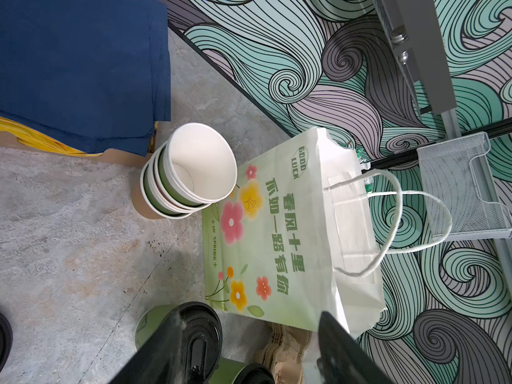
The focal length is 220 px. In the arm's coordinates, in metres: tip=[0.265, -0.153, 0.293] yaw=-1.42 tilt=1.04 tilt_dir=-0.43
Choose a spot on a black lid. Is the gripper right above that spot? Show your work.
Black lid: pixel (262, 372)
Where the gripper would land: (103, 294)
Offset right in the picture ≈ 0.194 m
Offset up in the picture ≈ -0.101 m
Picture right, in the arm's axes = (cos(yaw), sin(yaw)) = (cos(-1.42), sin(-1.42)) = (0.150, -0.989)
Picture up, in the arm's axes = (-sin(yaw), cos(yaw)) = (0.989, 0.150)
Move = offset right * picture right + offset up * picture up = 0.194 * (0.150, -0.989) + (-0.101) * (0.989, 0.150) = (-0.071, -0.207) m
Goal = tip + move = (0.265, -0.153) + (-0.071, -0.207) = (0.194, -0.360) m
Distance to move = sqrt((-0.071)^2 + (-0.207)^2) = 0.219 m
Lined up (within 0.02 m)? 0.219 >= 0.02, so no
